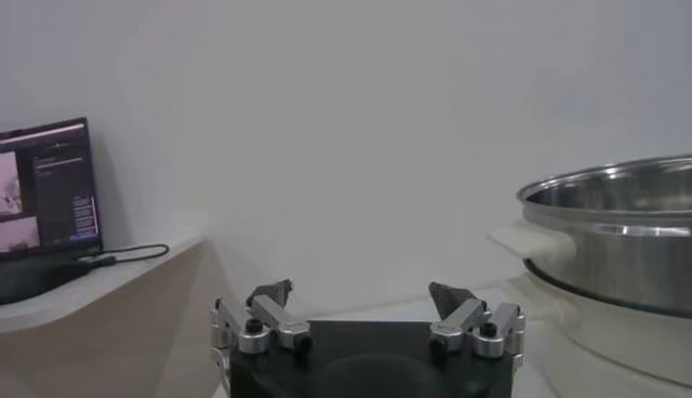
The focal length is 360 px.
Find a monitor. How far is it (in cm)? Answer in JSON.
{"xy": [49, 210], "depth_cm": 66.3}
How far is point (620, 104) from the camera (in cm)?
60.1
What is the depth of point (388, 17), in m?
0.62
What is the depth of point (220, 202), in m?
0.68
